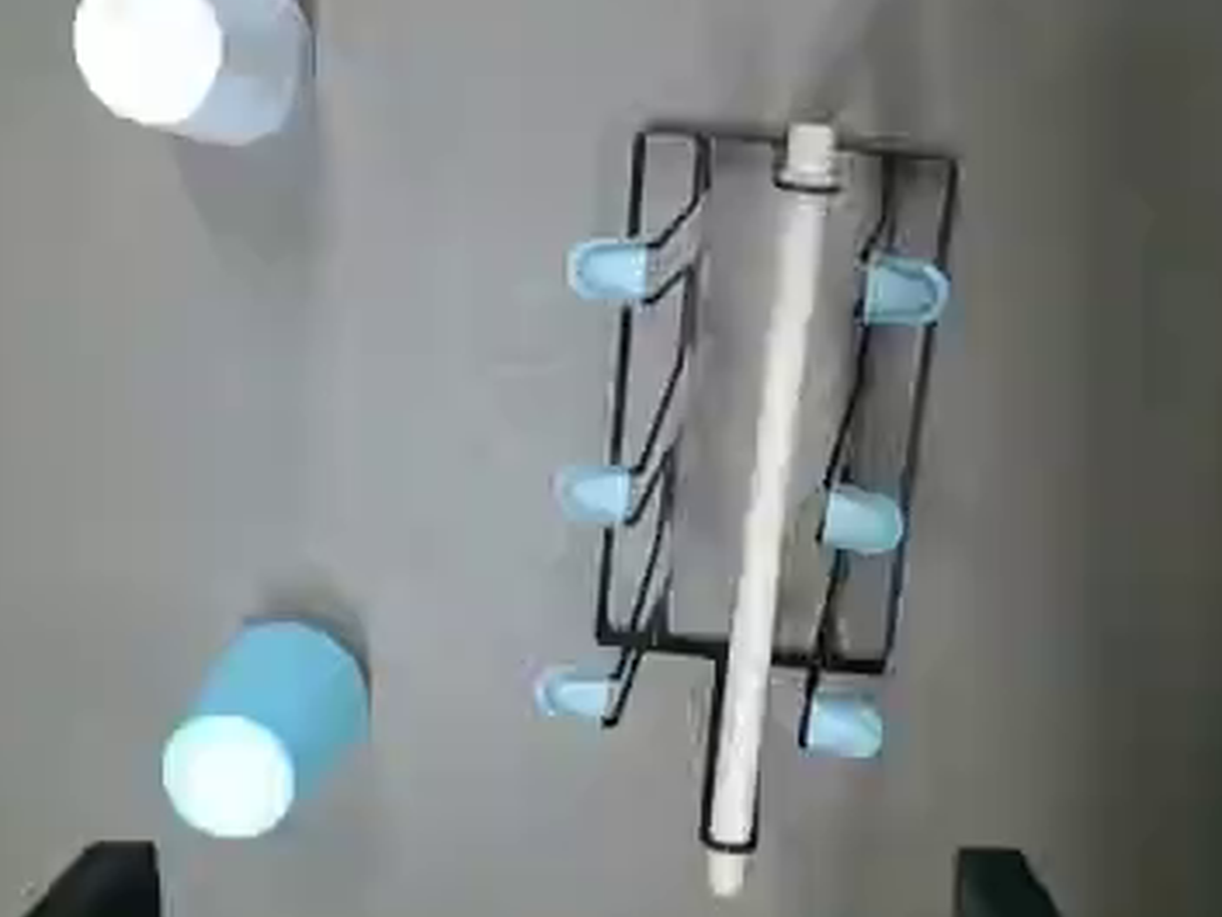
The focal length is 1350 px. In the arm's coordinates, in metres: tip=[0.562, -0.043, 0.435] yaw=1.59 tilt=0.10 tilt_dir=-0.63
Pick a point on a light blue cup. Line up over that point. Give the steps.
Light blue cup: at (279, 706)
Where the gripper would land: (694, 341)
Offset right in the picture ~ -0.169 m
Offset up in the picture ~ -0.142 m
Picture right, in the arm's axes = (cos(yaw), sin(yaw)) = (cos(1.59), sin(1.59)) = (-0.019, 1.000)
Picture up, in the arm's axes = (-sin(yaw), cos(yaw)) = (-1.000, -0.019)
Move = offset right * picture right + offset up * picture up = -0.169 * (-0.019, 1.000) + (-0.142) * (-1.000, -0.019) = (0.145, -0.166) m
Goal = tip + move = (0.562, -0.043) + (0.145, -0.166) = (0.707, -0.209) m
Distance to move = sqrt(0.145**2 + (-0.166)**2) = 0.220 m
Lined up to begin with (within 0.02 m)? 0.220 >= 0.02, so no
